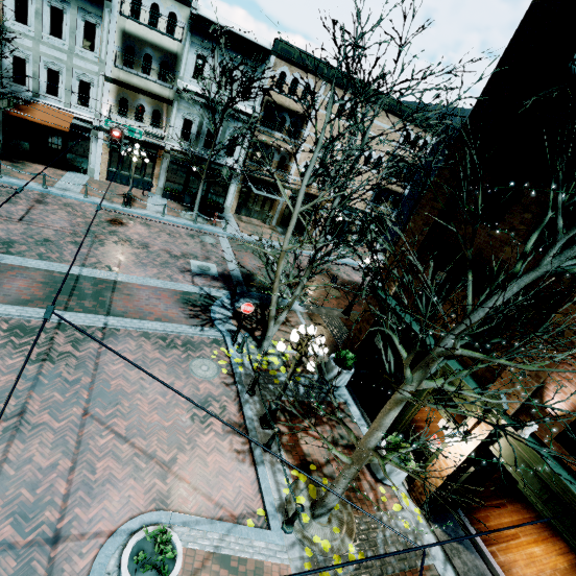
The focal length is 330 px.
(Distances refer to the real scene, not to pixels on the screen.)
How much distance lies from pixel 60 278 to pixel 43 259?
1480 mm

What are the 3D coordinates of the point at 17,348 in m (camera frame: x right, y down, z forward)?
(-7.59, 1.69, 9.12)

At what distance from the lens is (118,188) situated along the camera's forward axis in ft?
74.1

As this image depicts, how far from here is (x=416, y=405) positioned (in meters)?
9.93

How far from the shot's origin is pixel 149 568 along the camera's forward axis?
5.59 metres

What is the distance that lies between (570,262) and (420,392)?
601cm

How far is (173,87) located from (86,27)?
17.5ft

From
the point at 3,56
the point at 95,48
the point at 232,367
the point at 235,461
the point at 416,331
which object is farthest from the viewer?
the point at 95,48

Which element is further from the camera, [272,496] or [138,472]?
[272,496]

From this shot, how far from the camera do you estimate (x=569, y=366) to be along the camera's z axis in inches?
270

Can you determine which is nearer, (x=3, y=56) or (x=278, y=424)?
(x=278, y=424)

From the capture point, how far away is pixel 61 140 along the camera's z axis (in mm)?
22303

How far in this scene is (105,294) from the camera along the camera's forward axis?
41.1 feet

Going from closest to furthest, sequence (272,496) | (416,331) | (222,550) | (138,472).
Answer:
(222,550)
(138,472)
(272,496)
(416,331)

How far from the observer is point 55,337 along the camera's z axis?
992 centimetres

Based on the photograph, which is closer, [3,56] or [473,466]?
[473,466]

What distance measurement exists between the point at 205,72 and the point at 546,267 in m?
21.9

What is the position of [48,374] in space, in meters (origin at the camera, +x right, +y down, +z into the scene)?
(-6.46, 2.33, 8.77)

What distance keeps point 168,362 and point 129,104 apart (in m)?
18.7

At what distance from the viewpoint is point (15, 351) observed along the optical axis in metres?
9.01

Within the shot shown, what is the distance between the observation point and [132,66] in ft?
67.5

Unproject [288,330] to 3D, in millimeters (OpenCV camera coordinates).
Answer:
(-5, 1904, 14834)

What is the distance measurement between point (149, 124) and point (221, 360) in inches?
674
